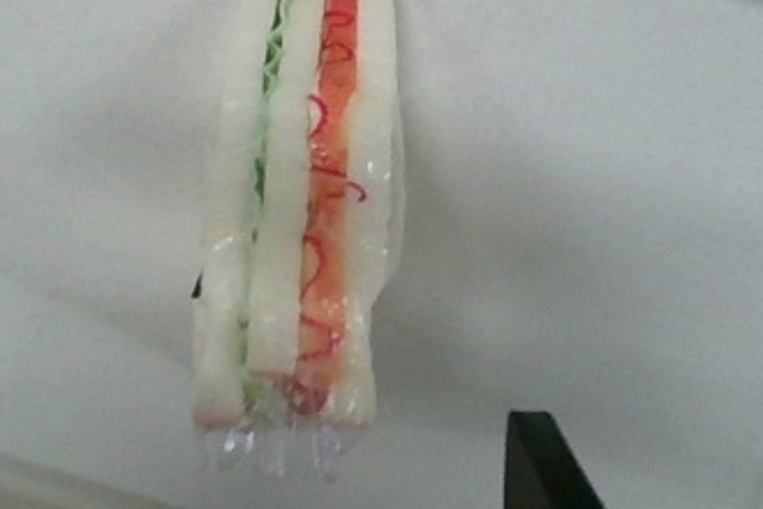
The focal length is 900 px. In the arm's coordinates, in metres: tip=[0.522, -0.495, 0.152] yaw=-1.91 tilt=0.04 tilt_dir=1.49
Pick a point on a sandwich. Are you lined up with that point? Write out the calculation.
Sandwich: pixel (306, 197)
Where the gripper would land: (273, 309)
Error right in the image ~ 0.008 m
Error up in the image ~ 0.023 m
Image right, in the arm's axes = (cos(yaw), sin(yaw)) = (cos(-1.91), sin(-1.91)) = (-0.333, -0.943)
Image up, in the arm's axes = (-sin(yaw), cos(yaw)) = (0.943, -0.333)
Move = error right * image right + error up * image up = 0.008 * (-0.333, -0.943) + 0.023 * (0.943, -0.333) = (0.019, -0.015) m
Goal = tip + move = (0.522, -0.495) + (0.019, -0.015) = (0.541, -0.510) m
Length of the move = sqrt(0.019**2 + (-0.015)**2) = 0.024 m
Lined up (within 0.02 m)? 0.024 >= 0.02, so no
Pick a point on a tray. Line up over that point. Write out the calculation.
Tray: pixel (657, 172)
Where the gripper would land: (273, 309)
Error right in the image ~ 0.123 m
Error up in the image ~ 0.014 m
Image right, in the arm's axes = (cos(yaw), sin(yaw)) = (cos(-1.91), sin(-1.91)) = (-0.333, -0.943)
Image up, in the arm's axes = (-sin(yaw), cos(yaw)) = (0.943, -0.333)
Move = error right * image right + error up * image up = 0.123 * (-0.333, -0.943) + 0.014 * (0.943, -0.333) = (-0.028, -0.121) m
Goal = tip + move = (0.522, -0.495) + (-0.028, -0.121) = (0.494, -0.616) m
Length of the move = sqrt((-0.028)**2 + (-0.121)**2) = 0.124 m
Already lined up (within 0.02 m)? 0.124 >= 0.02, so no
